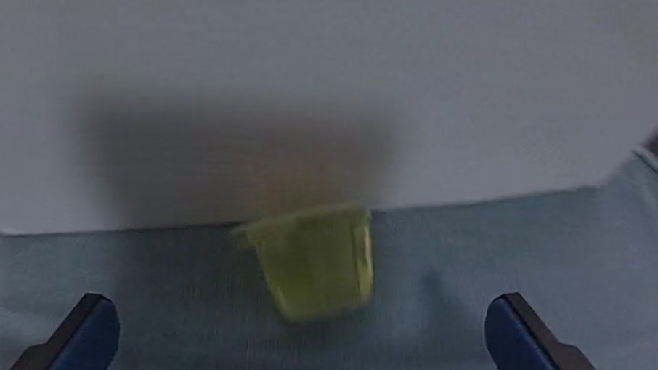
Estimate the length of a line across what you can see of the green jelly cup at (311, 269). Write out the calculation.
Real size ≈ 3.6 cm
Edges: (300, 212), (321, 319)
Size in pixels = √((321 - 300)² + (319 - 212)²) = 109 px
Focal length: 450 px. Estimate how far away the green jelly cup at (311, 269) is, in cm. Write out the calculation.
Depth = focal length × real size / size in pixels = 450 × 3.6 / 109 = 14.9 cm
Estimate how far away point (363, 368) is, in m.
0.132
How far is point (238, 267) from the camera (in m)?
0.143
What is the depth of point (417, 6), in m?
0.082
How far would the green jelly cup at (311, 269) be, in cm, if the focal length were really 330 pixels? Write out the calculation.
Depth = focal length × real size / size in pixels = 330 × 3.6 / 109 = 10.9 cm
